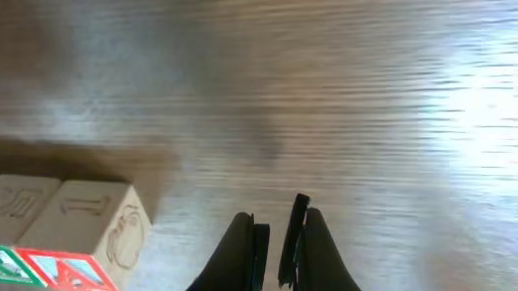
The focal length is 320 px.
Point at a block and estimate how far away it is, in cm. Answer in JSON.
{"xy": [81, 257], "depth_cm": 10.5}
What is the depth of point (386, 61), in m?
0.083
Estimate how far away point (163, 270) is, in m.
0.173
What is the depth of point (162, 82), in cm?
9.7
